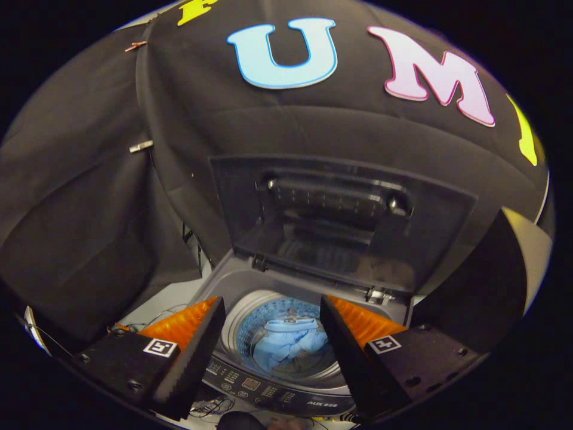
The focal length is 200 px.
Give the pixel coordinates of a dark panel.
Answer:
[477,286]

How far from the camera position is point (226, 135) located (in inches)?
23.06

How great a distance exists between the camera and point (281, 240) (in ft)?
1.052

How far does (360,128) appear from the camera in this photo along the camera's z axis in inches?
17.07

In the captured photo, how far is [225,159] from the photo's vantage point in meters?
0.259

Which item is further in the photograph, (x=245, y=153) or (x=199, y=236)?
(x=199, y=236)

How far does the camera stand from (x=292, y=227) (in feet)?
0.959

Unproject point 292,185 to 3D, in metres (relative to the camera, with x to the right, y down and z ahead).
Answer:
(0.007, -0.042, 0.242)

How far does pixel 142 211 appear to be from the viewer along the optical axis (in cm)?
74.6

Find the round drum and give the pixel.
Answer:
(244, 334)

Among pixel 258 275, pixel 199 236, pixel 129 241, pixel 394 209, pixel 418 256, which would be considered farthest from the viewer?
pixel 199 236

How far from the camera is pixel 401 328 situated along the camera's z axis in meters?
0.082

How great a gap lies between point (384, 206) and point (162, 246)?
1.095 m

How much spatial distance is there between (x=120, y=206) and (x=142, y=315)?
764 mm

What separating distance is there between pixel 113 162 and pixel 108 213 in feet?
0.833

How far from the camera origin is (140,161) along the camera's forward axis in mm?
653

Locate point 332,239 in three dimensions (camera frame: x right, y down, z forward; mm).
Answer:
(66, 39, 274)

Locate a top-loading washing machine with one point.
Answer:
(238, 280)

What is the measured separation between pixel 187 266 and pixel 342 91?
1.268m
